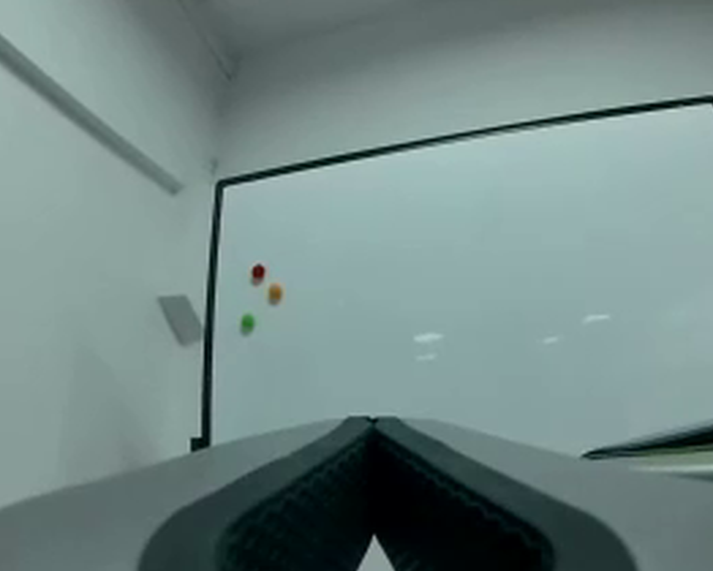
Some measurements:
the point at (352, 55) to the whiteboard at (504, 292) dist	163 cm.
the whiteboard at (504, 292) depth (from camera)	71 cm.
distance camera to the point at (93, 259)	123 cm.
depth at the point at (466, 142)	80 cm.
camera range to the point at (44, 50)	98 cm.
